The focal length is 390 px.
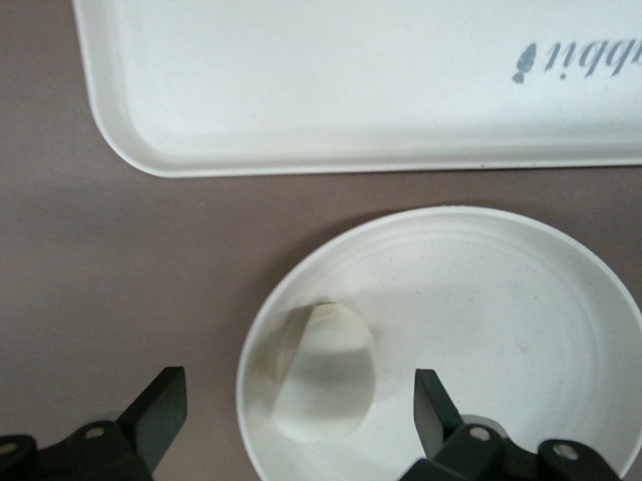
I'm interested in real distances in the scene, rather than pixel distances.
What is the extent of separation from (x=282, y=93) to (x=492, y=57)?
9.4 cm

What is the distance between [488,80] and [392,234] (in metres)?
0.08

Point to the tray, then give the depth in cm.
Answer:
(351, 81), 17.4 cm

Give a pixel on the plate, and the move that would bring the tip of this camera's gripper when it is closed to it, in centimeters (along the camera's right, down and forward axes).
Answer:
(502, 321), offset (10.3, -2.3, 3.7)

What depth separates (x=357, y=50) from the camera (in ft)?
0.56

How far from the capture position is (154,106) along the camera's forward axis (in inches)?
7.08

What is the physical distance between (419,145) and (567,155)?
0.07 m

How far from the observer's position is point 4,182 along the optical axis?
0.641 feet

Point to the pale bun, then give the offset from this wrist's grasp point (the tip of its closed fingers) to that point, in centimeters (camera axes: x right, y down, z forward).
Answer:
(326, 372), offset (1.2, 0.1, 2.8)

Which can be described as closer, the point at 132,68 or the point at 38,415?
the point at 132,68

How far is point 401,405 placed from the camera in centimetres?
21.5

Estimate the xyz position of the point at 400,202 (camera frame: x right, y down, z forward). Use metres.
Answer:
(0.038, -0.021, 0.191)

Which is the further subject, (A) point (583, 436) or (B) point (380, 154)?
(A) point (583, 436)

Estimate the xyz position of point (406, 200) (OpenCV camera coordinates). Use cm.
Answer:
(4.0, -2.2, 19.1)

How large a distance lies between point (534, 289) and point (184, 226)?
0.18 m

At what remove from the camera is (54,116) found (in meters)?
0.19

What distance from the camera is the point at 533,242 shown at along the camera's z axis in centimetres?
18.4

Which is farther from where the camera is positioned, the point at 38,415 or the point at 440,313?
the point at 38,415

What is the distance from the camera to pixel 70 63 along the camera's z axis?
0.18 m

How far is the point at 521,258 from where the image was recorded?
0.19 meters
